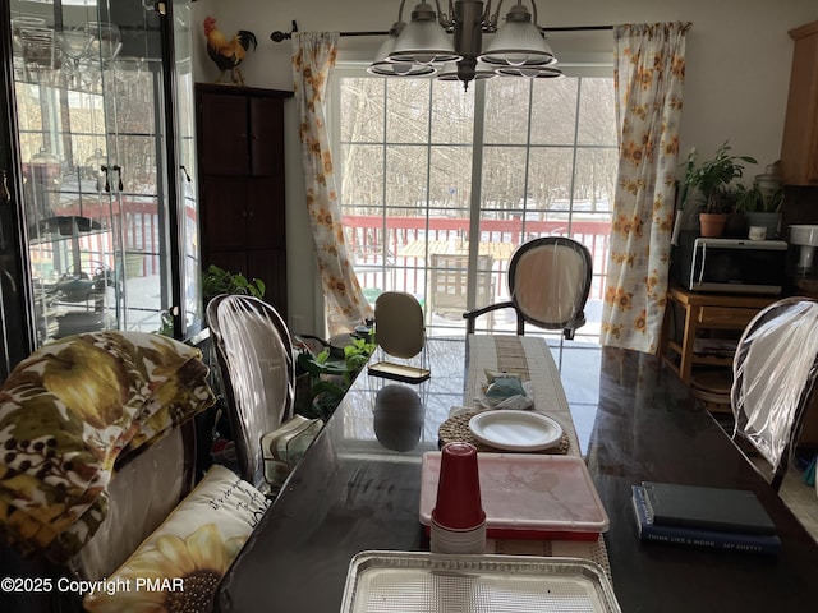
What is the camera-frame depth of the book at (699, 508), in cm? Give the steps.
Edge pixels: (647, 503), (768, 514)
True size across the view ≈ 20.5 cm
Size in pixels = √((768 − 647)² + (514 − 503)²) = 121 px
Focal length ≈ 650 px
Depth = focal length × true size ÷ size in pixels = 650 × 20.5 ÷ 121 = 110.1 cm
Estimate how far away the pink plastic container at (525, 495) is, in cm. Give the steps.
Edge pixels: (418, 499), (603, 505)
True size across the view ≈ 32.6 cm
Size in pixels = √((603 − 418)² + (505 − 499)²) = 185 px
Depth = focal length × true size ÷ size in pixels = 650 × 32.6 ÷ 185 = 114.5 cm
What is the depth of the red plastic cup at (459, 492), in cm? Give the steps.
Edge pixels: (459, 442), (458, 531)
True size across the view ≈ 12.9 cm
Size in pixels = √((459 − 458)² + (531 − 442)²) = 89 px
Depth = focal length × true size ÷ size in pixels = 650 × 12.9 ÷ 89 = 94.2 cm
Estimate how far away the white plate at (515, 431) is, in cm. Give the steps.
Edge pixels: (468, 426), (564, 434)
True size across the view ≈ 21.7 cm
Size in pixels = √((564 − 468)² + (434 − 426)²) = 96 px
Depth = focal length × true size ÷ size in pixels = 650 × 21.7 ÷ 96 = 146.9 cm
